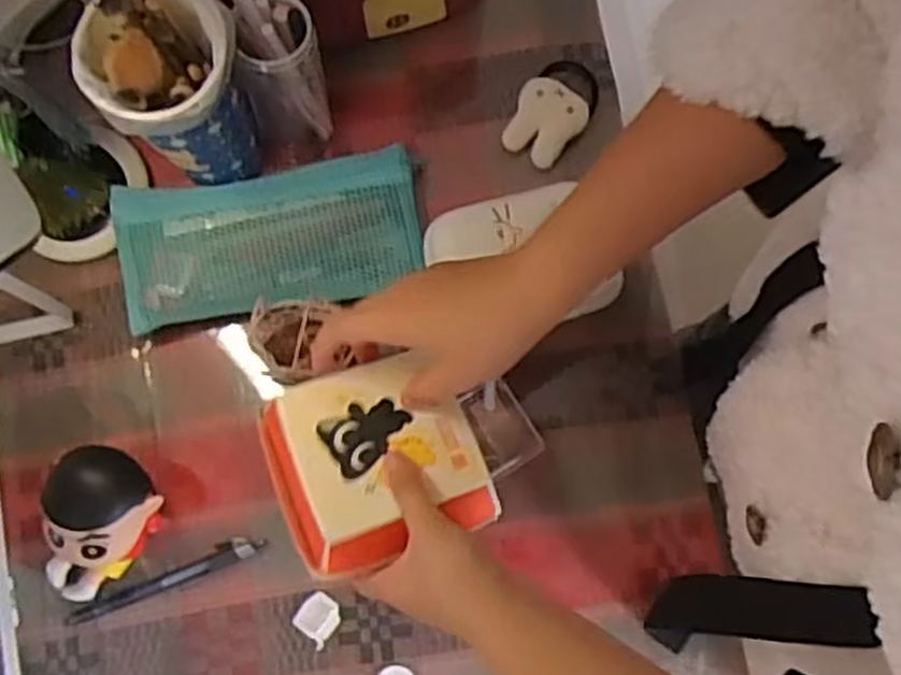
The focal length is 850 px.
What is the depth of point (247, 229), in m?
0.58
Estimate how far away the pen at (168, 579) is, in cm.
56.6
